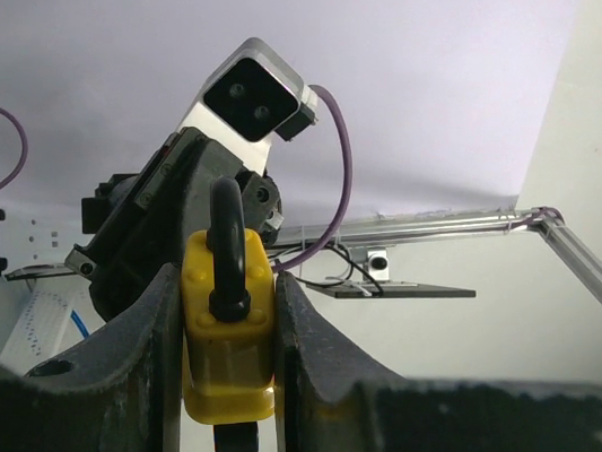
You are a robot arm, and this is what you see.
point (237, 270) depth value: 4.9 in
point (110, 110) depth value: 25.7 in
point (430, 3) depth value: 25.5 in
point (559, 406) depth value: 1.4 in
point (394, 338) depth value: 52.4 in
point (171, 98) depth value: 26.0 in
